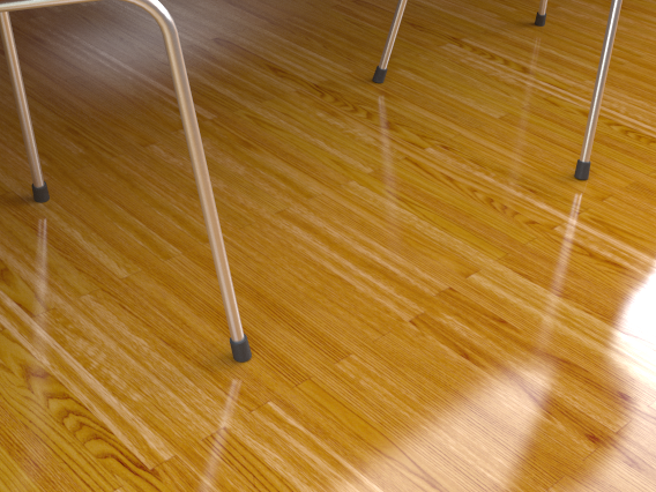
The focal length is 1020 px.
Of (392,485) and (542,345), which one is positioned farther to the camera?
(542,345)

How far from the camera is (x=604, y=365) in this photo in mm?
998

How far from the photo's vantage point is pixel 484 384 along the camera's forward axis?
0.96 metres

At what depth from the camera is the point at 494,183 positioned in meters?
1.28

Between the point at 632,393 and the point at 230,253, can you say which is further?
the point at 230,253

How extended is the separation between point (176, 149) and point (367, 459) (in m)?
0.57

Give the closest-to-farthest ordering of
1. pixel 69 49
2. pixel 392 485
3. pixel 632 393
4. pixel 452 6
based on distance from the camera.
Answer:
1. pixel 392 485
2. pixel 632 393
3. pixel 69 49
4. pixel 452 6

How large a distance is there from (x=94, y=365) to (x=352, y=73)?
2.44ft

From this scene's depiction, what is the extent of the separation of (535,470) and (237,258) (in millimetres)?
396

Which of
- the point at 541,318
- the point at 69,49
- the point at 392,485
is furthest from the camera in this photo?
the point at 69,49

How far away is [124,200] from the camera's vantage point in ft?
3.90

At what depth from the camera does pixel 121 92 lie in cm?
143

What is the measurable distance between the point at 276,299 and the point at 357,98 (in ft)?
1.64

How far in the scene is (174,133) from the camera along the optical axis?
134 cm

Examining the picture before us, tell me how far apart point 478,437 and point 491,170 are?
0.49 metres

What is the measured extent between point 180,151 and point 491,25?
0.70 m

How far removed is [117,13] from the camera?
168 cm

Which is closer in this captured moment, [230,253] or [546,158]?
[230,253]

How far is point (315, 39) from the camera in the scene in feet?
5.38

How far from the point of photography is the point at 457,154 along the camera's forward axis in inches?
52.8

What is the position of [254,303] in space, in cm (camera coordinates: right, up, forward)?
(-7, -6, 104)

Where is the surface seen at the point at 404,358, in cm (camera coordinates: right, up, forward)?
(7, -11, 99)

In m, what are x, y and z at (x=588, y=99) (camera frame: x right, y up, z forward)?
(0.39, 0.22, 1.51)
